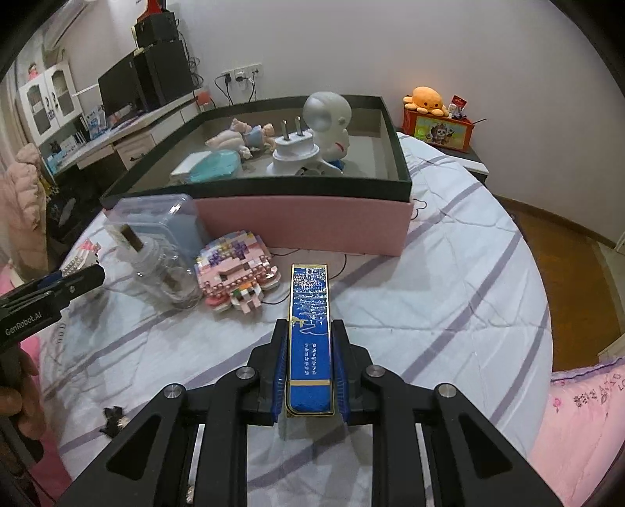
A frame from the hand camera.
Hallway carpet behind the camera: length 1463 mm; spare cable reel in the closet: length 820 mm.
Q: please estimate depth for the teal case located at <214, 165>
A: 7.8 inches
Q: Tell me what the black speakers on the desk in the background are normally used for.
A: They are normally used for playing sound, such as music.
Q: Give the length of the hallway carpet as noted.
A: The hallway carpet is 1463 mm long.
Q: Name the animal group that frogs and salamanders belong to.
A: Frogs and salamanders are amphibians.
Q: Depth estimate for the pink brick model located at <236, 268>, please.
A: 5.6 inches
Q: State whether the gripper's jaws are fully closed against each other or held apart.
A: The jaws are held apart, with a slim box between them.
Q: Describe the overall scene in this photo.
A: A black gripper reaches over a round table covered with a white, striped quilted cloth, with a slim blue and gold box between its jaws. Behind it are a clear container, a colourful pixel-style item and a large open pink box with a dark rim holding small figures and a white plug. Further back are a desk with a monitor and speakers, a white cabinet and an orange plush toy against a pale wall.
Q: So which is further, the orange plush located at <425, 99> or the pig figurine located at <238, 136>?
A: the orange plush
Q: Can you tell me whether the white plug located at <293, 146> or pixel <424, 143> is closer to the camera?
A: the white plug located at <293, 146>
